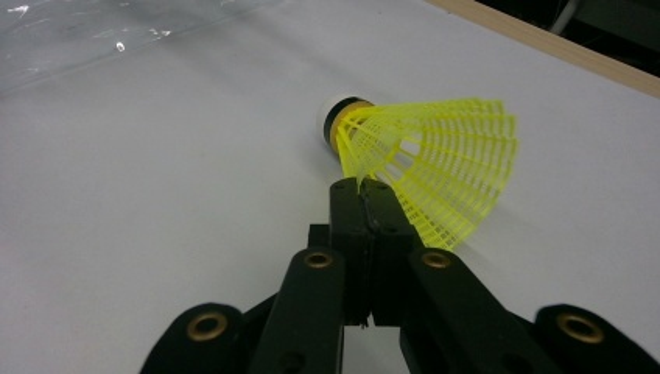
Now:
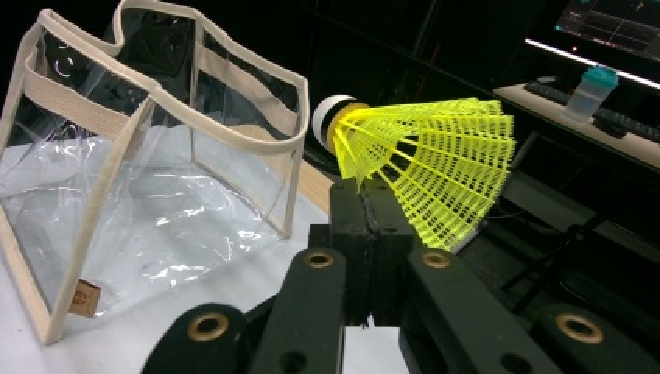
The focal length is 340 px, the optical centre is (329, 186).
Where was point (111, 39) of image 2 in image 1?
out of view
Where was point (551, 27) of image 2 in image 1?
out of view
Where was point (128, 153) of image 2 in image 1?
out of view
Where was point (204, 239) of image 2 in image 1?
[169, 0]
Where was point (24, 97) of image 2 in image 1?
out of view
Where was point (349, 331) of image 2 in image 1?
[416, 89]
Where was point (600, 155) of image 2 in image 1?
out of view
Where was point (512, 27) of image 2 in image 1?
out of view
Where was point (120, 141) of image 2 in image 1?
out of view
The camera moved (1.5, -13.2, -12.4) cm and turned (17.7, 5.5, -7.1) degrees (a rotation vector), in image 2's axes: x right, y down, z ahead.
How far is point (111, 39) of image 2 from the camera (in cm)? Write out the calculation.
Match in image 1: out of view, so can't triangulate
Depth ≈ 33.4 cm
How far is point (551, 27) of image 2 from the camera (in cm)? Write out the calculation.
Match in image 1: out of view, so can't triangulate
Depth ≈ 120.8 cm
